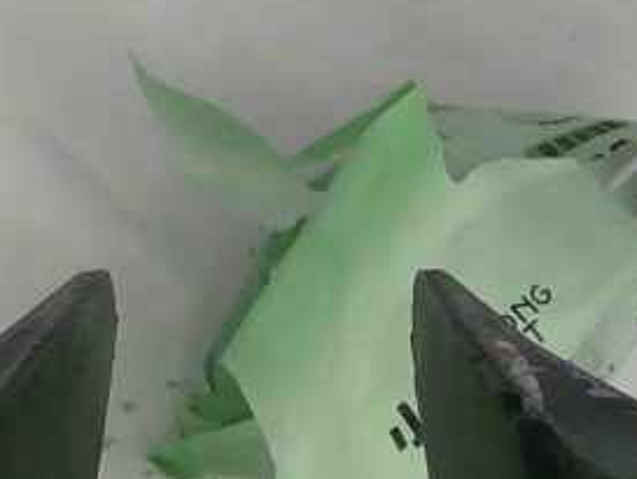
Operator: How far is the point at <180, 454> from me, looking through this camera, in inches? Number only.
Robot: 17.4
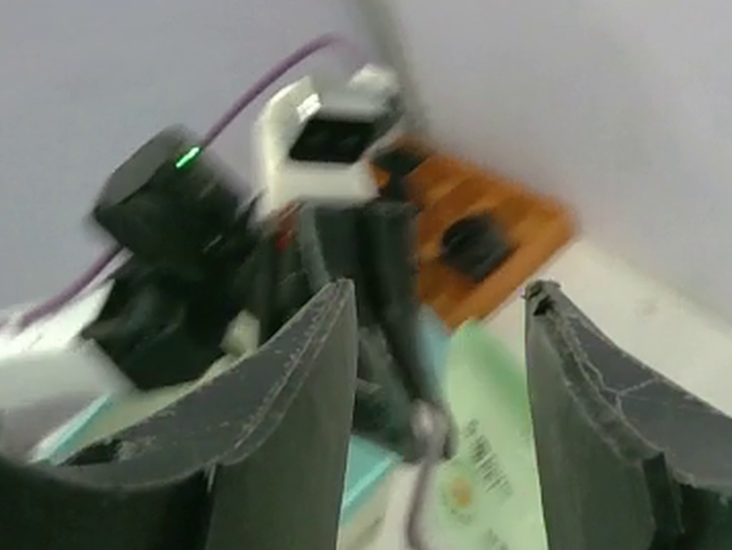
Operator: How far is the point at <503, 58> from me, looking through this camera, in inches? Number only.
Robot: 36.5
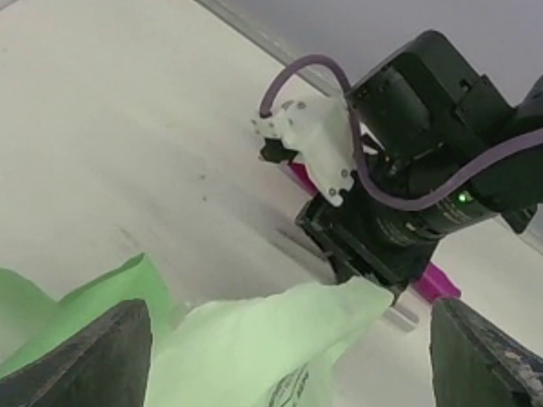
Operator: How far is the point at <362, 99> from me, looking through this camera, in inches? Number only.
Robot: 16.8
